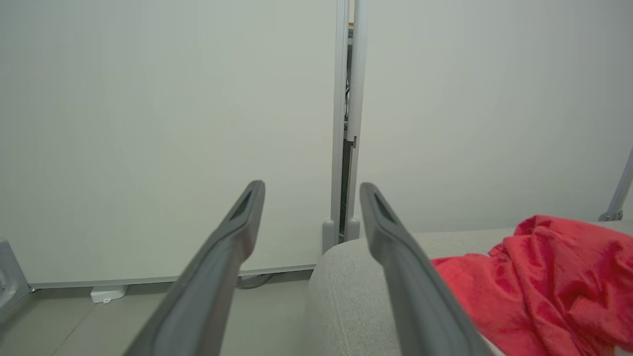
Compare the depth of the point at 210,180 and the point at 522,247; which is closer to the camera? Use a full sentence. Answer: Between the point at 210,180 and the point at 522,247, the one that comes first in depth is the point at 522,247.
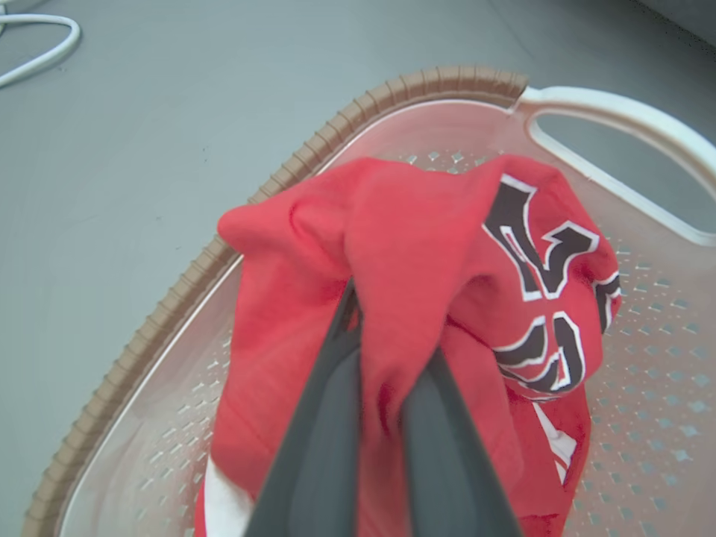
Compare the depth of the point at 142,294 and the point at 693,411; which is closer to the camera? Use a full sentence. Answer: Between the point at 142,294 and the point at 693,411, the one that comes first in depth is the point at 693,411.
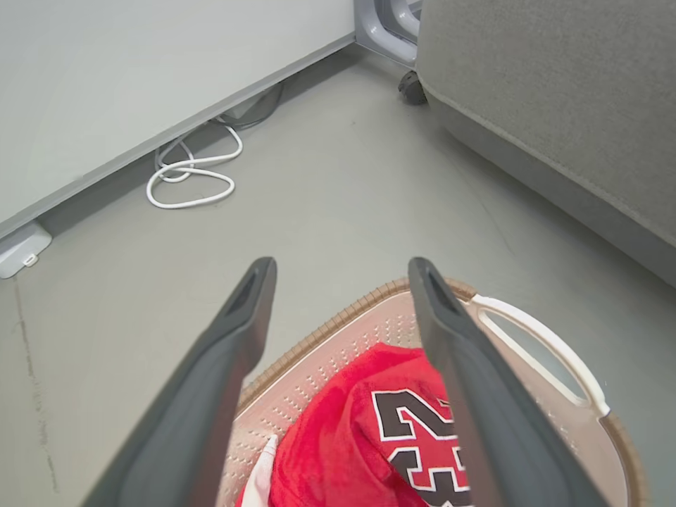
Compare the depth of the point at 570,264 and the point at 419,399; which is closer to the camera? Use a full sentence. Answer: Between the point at 570,264 and the point at 419,399, the one that comes first in depth is the point at 419,399.
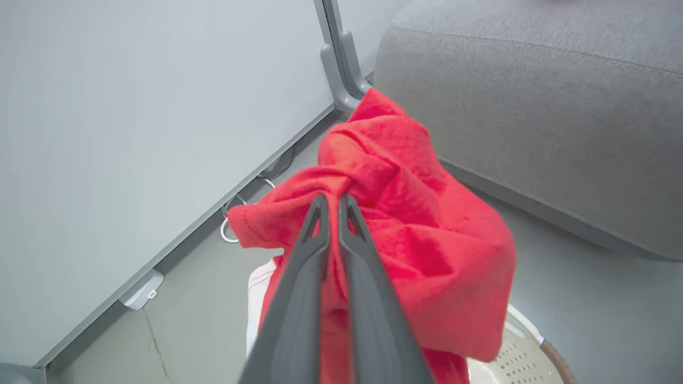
Compare the depth of the point at 387,130 and the point at 528,277; which is closer to the camera? Use a full sentence. Answer: Between the point at 387,130 and the point at 528,277, the one that comes first in depth is the point at 387,130.
